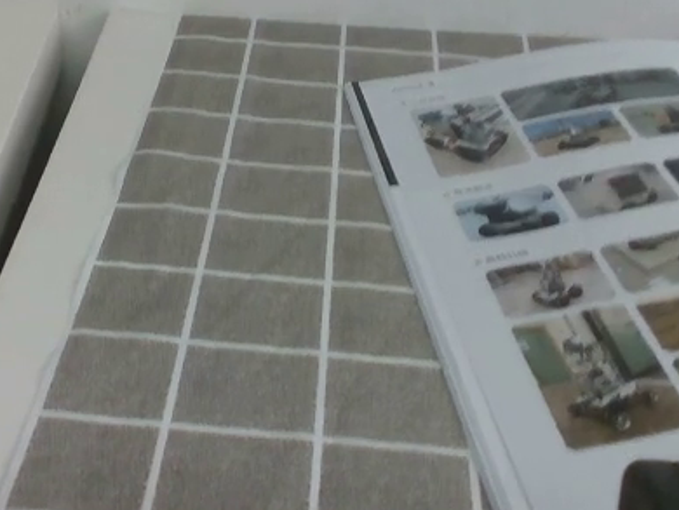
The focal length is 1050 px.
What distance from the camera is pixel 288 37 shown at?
1.843 feet

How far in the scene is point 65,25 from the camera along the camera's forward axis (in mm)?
576

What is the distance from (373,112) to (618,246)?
145 millimetres

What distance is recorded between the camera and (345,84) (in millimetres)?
523

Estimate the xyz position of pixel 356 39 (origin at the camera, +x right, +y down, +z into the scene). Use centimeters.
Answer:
(0.9, -11.6, 56.6)

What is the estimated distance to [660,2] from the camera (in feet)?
1.89

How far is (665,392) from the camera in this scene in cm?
35.3

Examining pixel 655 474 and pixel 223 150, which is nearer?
pixel 655 474

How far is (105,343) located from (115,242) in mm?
59

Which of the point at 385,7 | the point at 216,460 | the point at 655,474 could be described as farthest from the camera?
the point at 385,7

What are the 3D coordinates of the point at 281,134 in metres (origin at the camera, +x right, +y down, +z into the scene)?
(-0.027, -0.055, 0.480)

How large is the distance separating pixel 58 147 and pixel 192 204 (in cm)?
7.3

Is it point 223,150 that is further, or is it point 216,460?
point 223,150

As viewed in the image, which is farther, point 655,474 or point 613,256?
point 613,256

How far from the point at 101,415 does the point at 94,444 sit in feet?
0.04

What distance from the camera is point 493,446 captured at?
0.34 m

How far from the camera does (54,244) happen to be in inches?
15.82

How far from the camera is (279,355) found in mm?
362

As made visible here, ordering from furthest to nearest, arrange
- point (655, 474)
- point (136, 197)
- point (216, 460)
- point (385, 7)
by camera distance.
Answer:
point (385, 7)
point (136, 197)
point (216, 460)
point (655, 474)

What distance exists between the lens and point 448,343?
0.37 meters

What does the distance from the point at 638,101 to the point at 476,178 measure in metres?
0.10

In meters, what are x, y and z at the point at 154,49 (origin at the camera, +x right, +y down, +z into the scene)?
(-0.095, -0.106, 0.539)
